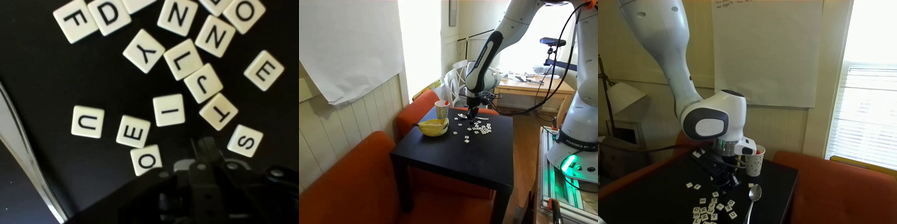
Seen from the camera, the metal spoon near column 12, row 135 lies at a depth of 17.2 centimetres.
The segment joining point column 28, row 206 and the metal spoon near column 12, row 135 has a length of 5.3 centimetres.
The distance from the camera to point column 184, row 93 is 17.2 centimetres.
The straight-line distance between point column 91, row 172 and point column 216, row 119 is 9.0 centimetres.
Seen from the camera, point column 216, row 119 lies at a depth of 17.6 centimetres.
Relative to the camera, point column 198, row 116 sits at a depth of 17.6 centimetres.
